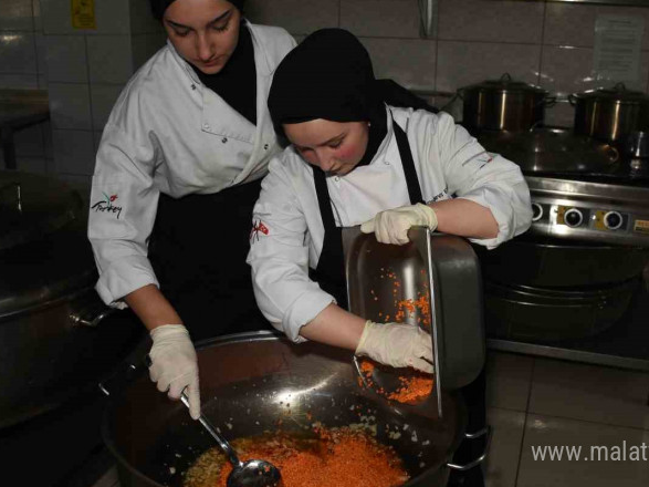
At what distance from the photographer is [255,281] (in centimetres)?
127

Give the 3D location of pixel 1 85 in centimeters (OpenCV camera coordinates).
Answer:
(-146, -71, 338)

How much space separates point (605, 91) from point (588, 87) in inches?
8.0

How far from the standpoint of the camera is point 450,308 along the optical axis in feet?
3.49

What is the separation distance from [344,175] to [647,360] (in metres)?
1.50

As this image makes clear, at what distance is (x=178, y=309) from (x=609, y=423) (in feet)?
4.72

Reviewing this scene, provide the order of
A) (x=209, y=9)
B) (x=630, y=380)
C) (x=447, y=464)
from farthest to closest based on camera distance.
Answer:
1. (x=630, y=380)
2. (x=209, y=9)
3. (x=447, y=464)

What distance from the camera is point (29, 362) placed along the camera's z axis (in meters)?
1.36

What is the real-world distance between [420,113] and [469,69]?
1507 millimetres

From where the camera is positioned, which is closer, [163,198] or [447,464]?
[447,464]

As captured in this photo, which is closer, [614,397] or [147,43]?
[614,397]

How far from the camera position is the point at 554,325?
236cm

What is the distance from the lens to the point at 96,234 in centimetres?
138

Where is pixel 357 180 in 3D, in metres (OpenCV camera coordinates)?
(0.06, -0.11, 1.35)

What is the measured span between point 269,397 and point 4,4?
8.76 ft

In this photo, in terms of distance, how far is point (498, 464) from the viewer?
83.6 inches

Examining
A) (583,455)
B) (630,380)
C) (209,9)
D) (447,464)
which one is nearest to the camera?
(447,464)

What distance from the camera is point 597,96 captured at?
2457 millimetres

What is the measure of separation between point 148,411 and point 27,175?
35.0 inches

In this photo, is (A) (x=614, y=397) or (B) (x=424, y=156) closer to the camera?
(B) (x=424, y=156)

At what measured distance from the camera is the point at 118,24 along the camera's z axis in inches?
109

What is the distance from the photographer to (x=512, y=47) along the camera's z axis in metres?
2.77

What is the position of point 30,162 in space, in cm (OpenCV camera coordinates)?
(-135, -37, 341)
